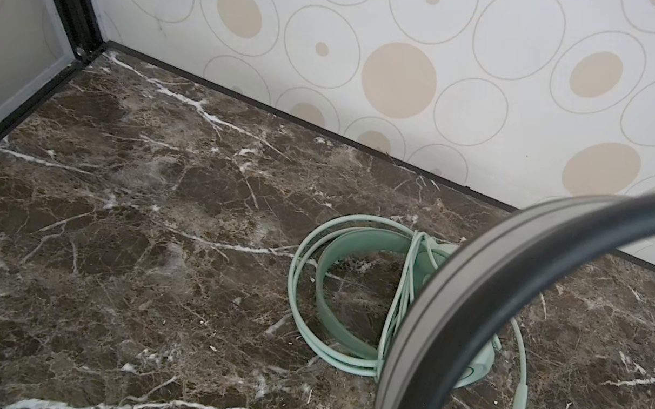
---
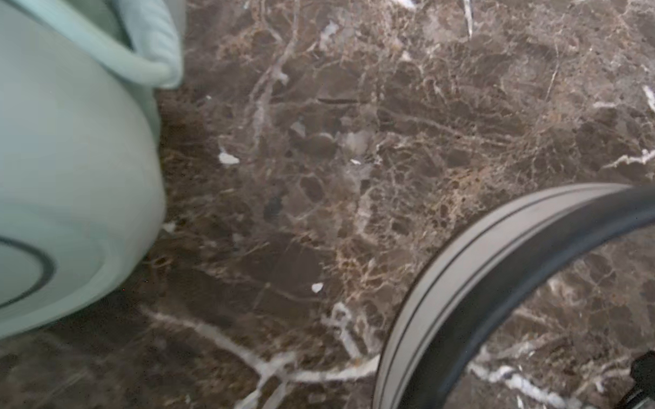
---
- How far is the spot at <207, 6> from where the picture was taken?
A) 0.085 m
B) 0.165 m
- B)
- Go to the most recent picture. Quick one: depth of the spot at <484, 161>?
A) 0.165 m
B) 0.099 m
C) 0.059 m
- A)
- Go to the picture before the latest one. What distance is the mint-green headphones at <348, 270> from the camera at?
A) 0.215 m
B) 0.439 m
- B)
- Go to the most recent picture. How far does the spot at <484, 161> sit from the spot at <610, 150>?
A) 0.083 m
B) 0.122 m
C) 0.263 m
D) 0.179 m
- A)
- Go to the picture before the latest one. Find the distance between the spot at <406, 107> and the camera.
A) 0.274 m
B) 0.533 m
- B)
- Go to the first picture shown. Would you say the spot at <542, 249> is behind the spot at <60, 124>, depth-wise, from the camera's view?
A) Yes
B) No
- B)
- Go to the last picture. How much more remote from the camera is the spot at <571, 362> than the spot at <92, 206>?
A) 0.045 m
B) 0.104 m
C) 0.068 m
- C)
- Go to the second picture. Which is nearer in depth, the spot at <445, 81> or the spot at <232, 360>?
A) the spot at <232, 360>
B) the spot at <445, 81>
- A)
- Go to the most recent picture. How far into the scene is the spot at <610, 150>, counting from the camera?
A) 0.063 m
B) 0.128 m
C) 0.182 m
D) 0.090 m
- C)
